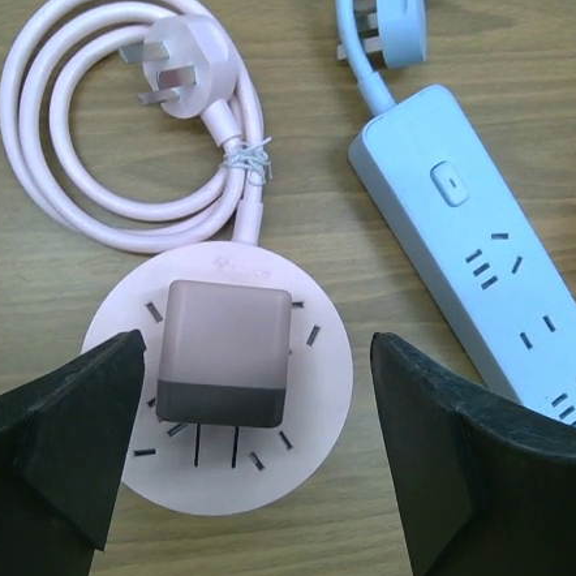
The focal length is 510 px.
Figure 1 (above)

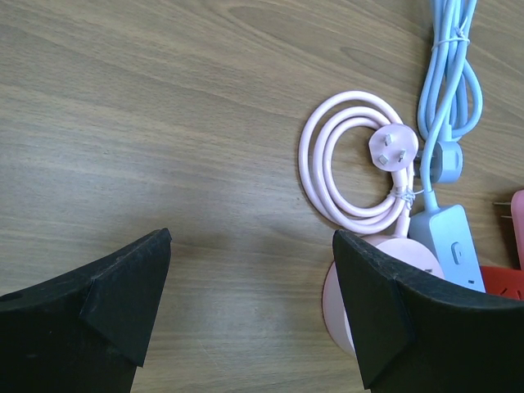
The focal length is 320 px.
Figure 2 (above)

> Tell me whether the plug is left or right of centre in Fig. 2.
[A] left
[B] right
[B] right
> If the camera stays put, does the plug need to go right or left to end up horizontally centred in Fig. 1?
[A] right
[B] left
[A] right
